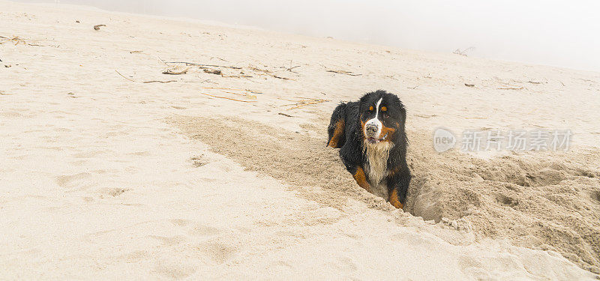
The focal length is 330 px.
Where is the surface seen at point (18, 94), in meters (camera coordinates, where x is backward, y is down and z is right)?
(-5.42, -0.77, -4.69)

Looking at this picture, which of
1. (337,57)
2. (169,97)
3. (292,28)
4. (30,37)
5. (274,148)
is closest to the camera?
(274,148)

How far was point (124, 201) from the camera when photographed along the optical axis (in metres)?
2.69

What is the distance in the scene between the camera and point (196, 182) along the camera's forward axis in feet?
10.5

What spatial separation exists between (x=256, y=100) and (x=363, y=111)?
13.4ft

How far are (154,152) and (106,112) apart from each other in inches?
75.7

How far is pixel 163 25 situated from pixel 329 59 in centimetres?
1095

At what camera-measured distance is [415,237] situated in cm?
251

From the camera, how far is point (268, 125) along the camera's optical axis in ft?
18.1

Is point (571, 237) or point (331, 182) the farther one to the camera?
point (331, 182)

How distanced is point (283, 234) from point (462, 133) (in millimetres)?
5126

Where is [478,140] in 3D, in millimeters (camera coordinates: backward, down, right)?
(-5871, 0, 3212)

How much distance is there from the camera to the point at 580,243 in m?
2.58

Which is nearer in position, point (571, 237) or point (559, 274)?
point (559, 274)

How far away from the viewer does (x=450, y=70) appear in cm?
1623

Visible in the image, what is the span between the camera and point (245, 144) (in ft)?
14.6

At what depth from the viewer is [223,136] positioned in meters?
4.66

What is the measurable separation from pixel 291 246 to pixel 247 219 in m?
0.47

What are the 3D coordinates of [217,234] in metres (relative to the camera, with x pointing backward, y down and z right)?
(-2.34, 0.67, -0.60)

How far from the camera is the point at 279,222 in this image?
102 inches

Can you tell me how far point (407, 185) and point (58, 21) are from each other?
17252 millimetres

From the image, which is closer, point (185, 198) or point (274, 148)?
point (185, 198)

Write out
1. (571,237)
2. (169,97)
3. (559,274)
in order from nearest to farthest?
(559,274) → (571,237) → (169,97)
